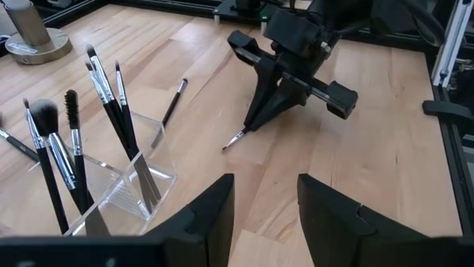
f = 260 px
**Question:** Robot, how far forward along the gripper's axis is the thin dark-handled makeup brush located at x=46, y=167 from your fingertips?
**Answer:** 80mm.

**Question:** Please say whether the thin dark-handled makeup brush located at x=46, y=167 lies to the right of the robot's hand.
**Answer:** No.

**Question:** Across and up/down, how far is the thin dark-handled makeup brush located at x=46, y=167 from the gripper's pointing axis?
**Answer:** Left 161mm; down 29mm.

